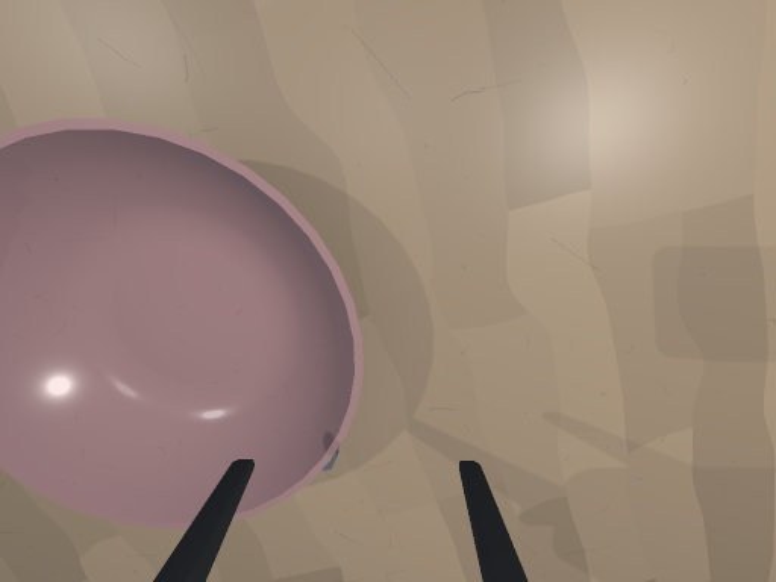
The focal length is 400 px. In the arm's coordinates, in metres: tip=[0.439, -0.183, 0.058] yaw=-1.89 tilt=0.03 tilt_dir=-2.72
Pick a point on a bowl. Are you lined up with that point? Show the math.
Bowl: pixel (162, 326)
Where the gripper would land: (365, 359)
Offset right in the picture ≈ -0.088 m
Offset up in the picture ≈ 0.019 m
Picture right, in the arm's axes = (cos(yaw), sin(yaw)) = (cos(-1.89), sin(-1.89)) = (-0.314, -0.949)
Picture up, in the arm's axes = (-sin(yaw), cos(yaw)) = (0.949, -0.314)
Move = offset right × picture right + offset up × picture up = -0.088 × (-0.314, -0.949) + 0.019 × (0.949, -0.314) = (0.046, 0.078) m
New position = tip + move = (0.439, -0.183) + (0.046, 0.078) = (0.485, -0.105) m
Distance to move = √(0.046² + 0.078²) = 0.091 m
Lined up (within 0.02 m)? 0.091 ≥ 0.02, so no
